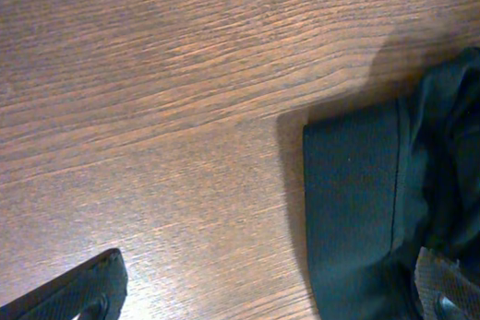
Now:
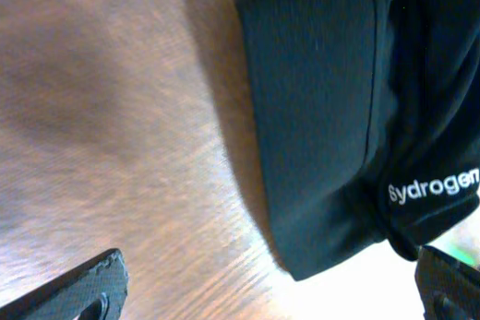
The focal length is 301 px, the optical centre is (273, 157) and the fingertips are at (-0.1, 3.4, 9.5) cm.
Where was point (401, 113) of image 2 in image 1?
[432, 219]
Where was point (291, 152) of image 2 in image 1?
[327, 224]
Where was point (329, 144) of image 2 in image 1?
[355, 225]
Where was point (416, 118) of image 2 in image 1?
[445, 224]
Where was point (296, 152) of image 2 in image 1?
[331, 225]
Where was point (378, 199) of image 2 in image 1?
[410, 286]
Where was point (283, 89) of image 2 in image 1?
[324, 182]
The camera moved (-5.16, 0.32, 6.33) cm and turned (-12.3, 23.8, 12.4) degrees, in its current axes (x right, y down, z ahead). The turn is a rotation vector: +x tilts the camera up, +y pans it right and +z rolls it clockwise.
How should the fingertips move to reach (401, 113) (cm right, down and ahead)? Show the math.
Same point in image 1: (432, 219)
Lens distortion: small
Corrected for the turn = (432, 219) rotated by (12.3, -23.8, -12.4) degrees = (295, 131)
Disparity in x = 295 − 401 = -106 px
Pixels from centre = 295 − 273 = 22 px
Depth = (focal length × move right − pixels from centre × move ahead) / disparity = (301 × (-5.16) − 22 × 6.33) / (-106) = (-1553.16 − 139.26) / (-106) = -1692.42 / (-106) = 16.0 cm
Right of the camera = (x − centre x) × depth / focal length = (401 − 273) × 16.0 / 301 = 6.8 cm
Down from the camera = (y − centre y) × depth / focal length = (113 − 157) × 16.0 / 301 = -2.3 cm
Offset = (right, down, depth) − fingertips = (6.8, -2.3, 16.0) − (-0.1, 3.4, 9.5) = (6.9, -5.7, 6.5) cm
Between the fingers? no
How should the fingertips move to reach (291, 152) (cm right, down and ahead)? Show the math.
Same point in image 1: (327, 224)
Lens distortion: small
Corrected for the turn = (327, 224) rotated by (12.3, -23.8, -12.4) degrees = (207, 159)
Disparity in x = 207 − 291 = -84 px
Pixels from centre = 207 − 273 = -66 px
Depth = (focal length × move right − pixels from centre × move ahead) / disparity = (301 × (-5.16) − (-66) × 6.33) / (-84) = (-1553.16 − (-417.78)) / (-84) = -1135.38 / (-84) = 13.5 cm
Right of the camera = (x − centre x) × depth / focal length = (291 − 273) × 13.5 / 301 = 0.8 cm
Down from the camera = (y − centre y) × depth / focal length = (152 − 157) × 13.5 / 301 = -0.2 cm
Offset = (right, down, depth) − fingertips = (0.8, -0.2, 13.5) − (-0.1, 3.4, 9.5) = (0.9, -3.6, 4.0) cm
Between the fingers? no
